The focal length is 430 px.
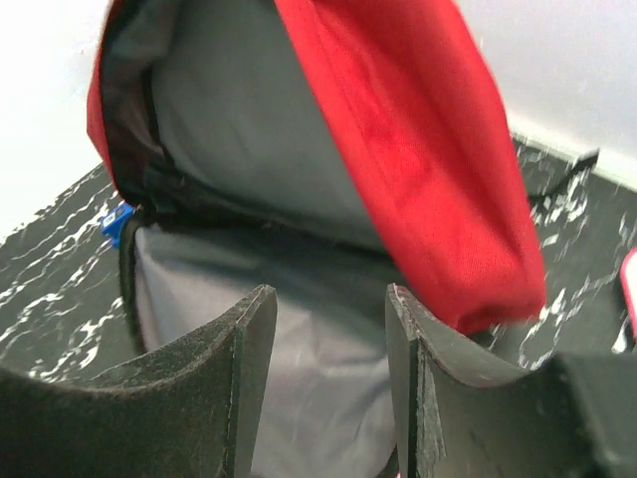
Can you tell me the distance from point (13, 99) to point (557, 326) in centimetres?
75.5

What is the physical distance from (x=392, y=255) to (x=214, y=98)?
0.167 m

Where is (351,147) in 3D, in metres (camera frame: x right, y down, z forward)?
(0.017, -0.045, 0.214)

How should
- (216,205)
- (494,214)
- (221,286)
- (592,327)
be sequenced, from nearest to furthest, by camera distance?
(494,214) → (221,286) → (216,205) → (592,327)

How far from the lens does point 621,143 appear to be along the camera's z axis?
49.5cm

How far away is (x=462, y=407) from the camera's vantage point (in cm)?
5.2

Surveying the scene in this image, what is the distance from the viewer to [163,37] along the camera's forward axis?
0.930 feet

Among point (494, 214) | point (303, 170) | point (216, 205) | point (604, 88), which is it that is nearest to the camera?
point (494, 214)

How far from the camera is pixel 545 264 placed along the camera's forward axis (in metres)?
0.462

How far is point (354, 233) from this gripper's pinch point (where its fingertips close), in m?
0.179

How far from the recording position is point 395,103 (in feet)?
0.733

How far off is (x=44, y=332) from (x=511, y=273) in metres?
0.557

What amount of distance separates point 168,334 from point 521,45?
1.655 feet

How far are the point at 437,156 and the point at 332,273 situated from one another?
142 millimetres

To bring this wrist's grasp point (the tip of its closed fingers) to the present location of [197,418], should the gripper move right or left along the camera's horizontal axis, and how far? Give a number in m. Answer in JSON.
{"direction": "left", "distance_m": 0.024}

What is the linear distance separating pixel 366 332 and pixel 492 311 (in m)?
0.087

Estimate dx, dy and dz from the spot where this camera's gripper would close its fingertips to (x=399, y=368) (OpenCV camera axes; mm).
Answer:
(17, 14, -41)

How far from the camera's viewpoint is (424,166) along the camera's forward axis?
231mm

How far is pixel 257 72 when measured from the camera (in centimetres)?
27.9

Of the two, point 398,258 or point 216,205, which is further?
point 216,205

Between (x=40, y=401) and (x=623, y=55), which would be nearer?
(x=40, y=401)

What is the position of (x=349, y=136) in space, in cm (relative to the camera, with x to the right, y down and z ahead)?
(1.6, -5.0, 21.3)

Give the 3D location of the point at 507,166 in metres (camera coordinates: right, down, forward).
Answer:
(0.097, -0.037, 0.215)

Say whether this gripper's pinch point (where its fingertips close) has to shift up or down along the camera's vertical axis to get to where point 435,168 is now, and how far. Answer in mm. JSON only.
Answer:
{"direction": "up", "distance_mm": 57}

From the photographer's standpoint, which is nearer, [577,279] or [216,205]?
[216,205]

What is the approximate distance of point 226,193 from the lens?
359mm

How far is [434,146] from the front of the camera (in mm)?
227
